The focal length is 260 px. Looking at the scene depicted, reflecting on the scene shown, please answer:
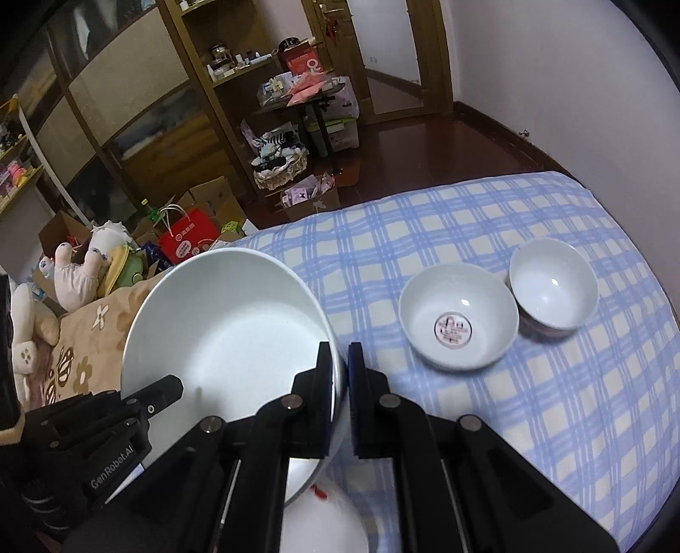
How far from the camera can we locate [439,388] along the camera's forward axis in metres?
0.223

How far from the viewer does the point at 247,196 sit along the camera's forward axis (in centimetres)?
129.2

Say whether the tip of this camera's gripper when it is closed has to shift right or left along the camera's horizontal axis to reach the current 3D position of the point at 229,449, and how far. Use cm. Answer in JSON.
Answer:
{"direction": "left", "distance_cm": 3.3}

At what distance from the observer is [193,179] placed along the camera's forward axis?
120.1 centimetres

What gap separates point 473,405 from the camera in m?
0.201

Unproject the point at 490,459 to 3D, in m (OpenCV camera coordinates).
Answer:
(0.041, 0.048, 0.050)

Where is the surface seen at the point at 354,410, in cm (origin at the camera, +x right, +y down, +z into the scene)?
(0.5, 4.2, 7.8)

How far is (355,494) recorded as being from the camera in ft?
0.602

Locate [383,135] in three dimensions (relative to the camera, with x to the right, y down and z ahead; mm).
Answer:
(300, -982, 1544)

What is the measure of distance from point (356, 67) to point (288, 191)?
110.7 cm

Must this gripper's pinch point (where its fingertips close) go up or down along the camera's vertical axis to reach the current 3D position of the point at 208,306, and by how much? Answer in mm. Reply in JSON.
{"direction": "up", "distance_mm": 20}

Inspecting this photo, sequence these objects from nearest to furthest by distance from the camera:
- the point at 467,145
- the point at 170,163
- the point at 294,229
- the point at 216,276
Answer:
the point at 216,276 < the point at 294,229 < the point at 170,163 < the point at 467,145

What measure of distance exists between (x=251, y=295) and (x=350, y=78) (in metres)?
1.842

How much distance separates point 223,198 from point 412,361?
1.121m

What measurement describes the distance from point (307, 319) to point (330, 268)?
0.185 m

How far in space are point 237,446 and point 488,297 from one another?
25.2cm

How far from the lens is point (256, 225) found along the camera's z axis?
120.8 cm

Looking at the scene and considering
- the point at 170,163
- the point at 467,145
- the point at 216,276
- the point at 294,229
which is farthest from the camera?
the point at 467,145

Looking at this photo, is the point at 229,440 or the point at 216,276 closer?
the point at 229,440

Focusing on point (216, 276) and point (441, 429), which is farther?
point (216, 276)

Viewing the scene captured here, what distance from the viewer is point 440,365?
22.2cm

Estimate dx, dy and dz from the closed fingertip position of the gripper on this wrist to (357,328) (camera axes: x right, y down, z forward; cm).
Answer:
(1.9, 1.4, 15.8)

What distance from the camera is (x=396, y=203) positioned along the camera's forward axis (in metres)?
0.382

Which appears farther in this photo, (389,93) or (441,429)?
(389,93)

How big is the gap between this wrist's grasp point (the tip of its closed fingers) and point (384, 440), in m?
0.066

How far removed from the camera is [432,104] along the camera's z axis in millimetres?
1581

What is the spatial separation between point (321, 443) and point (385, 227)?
0.327 meters
